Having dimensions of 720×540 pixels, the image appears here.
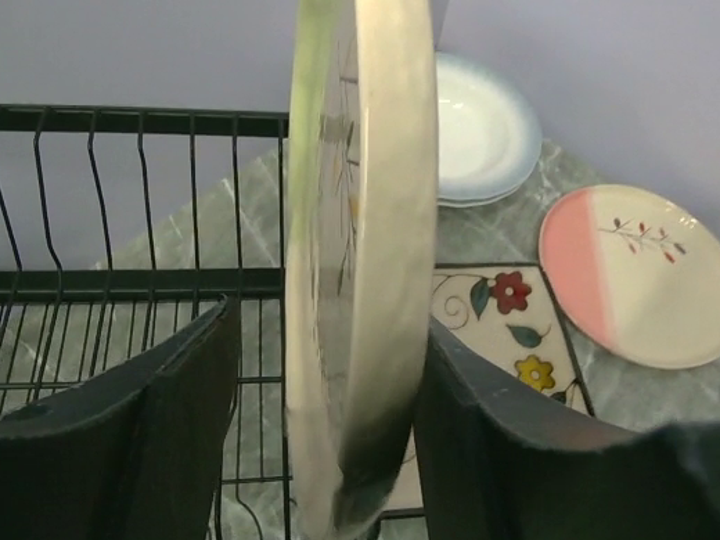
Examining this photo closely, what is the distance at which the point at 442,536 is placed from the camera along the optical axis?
0.091 m

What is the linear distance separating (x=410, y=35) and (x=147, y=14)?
0.353 m

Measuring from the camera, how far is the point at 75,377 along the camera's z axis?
438mm

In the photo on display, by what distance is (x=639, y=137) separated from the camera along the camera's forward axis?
1.986ft

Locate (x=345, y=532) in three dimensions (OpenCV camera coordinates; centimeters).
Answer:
(-0.3, 5.7, 12.0)

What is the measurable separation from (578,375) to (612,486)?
47.6 centimetres

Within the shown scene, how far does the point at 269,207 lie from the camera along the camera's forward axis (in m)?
0.547

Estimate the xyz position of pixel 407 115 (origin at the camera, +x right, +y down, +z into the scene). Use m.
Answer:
(0.007, -0.024, 0.084)

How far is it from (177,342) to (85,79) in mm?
335

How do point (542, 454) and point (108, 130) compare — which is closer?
point (542, 454)

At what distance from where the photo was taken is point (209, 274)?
0.438 m

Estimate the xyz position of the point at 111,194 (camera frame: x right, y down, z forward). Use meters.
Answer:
(-0.216, -0.066, 0.460)

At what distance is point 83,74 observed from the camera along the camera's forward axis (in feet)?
1.188

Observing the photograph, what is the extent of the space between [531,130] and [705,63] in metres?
0.166

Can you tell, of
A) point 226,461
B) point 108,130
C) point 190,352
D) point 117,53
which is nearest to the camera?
point 190,352

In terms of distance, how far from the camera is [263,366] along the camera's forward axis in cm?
45.9

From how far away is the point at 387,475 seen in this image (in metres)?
0.106

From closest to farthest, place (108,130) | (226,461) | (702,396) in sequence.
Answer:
1. (108,130)
2. (226,461)
3. (702,396)

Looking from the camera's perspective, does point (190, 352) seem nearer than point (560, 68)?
Yes

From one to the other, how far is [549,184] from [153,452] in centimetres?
59.5

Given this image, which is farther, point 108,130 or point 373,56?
point 108,130

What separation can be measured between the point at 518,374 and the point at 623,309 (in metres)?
0.139

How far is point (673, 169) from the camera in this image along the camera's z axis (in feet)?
1.971
